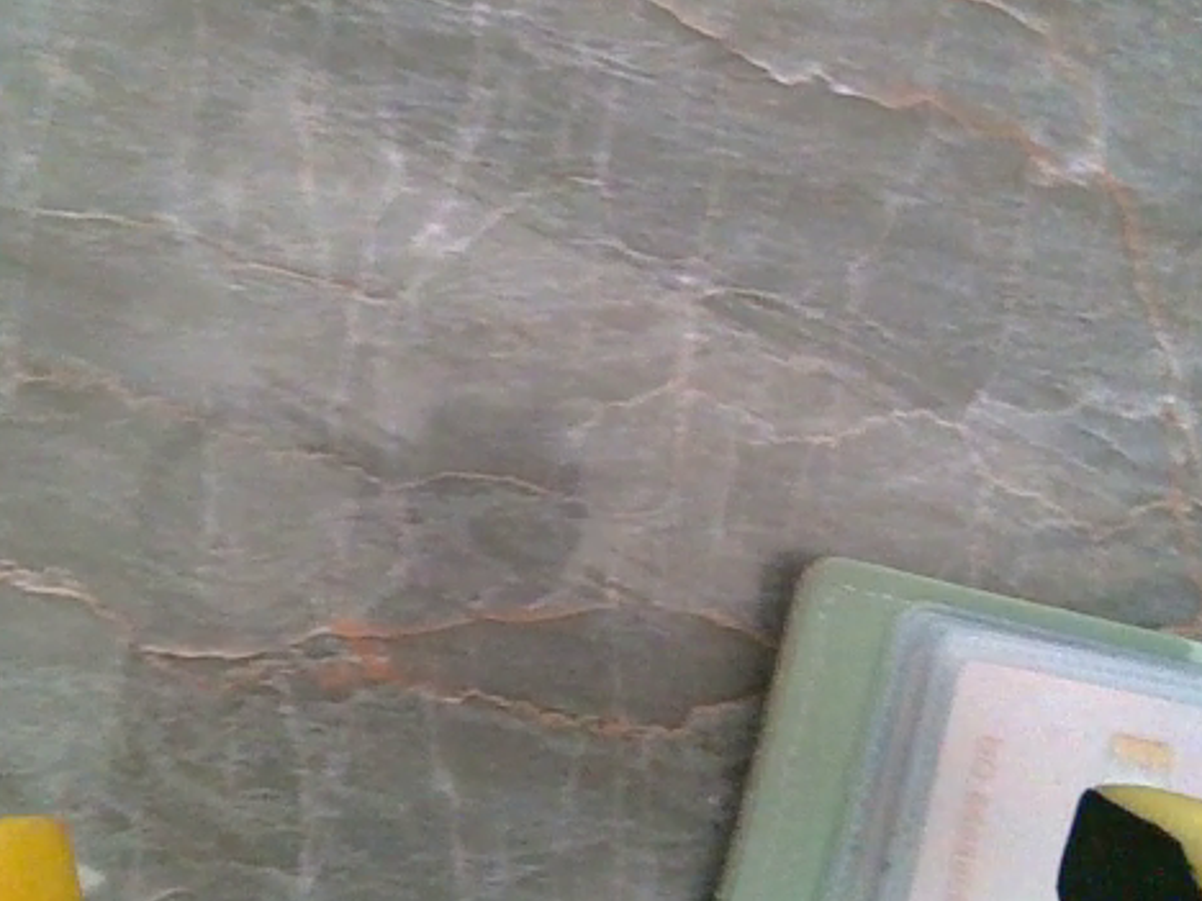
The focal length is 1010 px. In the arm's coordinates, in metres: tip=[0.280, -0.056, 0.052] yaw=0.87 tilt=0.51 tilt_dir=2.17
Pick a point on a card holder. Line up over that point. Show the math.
Card holder: at (812, 876)
Going straight down, the gripper lands at: (525, 736)
Offset right in the image ≈ 0.040 m
Offset up in the image ≈ -0.021 m
Image right, in the arm's axes = (cos(yaw), sin(yaw)) = (cos(0.87), sin(0.87)) = (0.645, 0.764)
Image up, in the arm's axes = (-sin(yaw), cos(yaw)) = (-0.764, 0.645)
Move = offset right · image right + offset up · image up = 0.040 · (0.645, 0.764) + (-0.021) · (-0.764, 0.645) = (0.042, 0.017) m
Goal = tip + move = (0.280, -0.056) + (0.042, 0.017) = (0.322, -0.039) m
Length of the move = √(0.042² + 0.017²) = 0.045 m
Already lined up (within 0.02 m)? 0.045 ≥ 0.02, so no
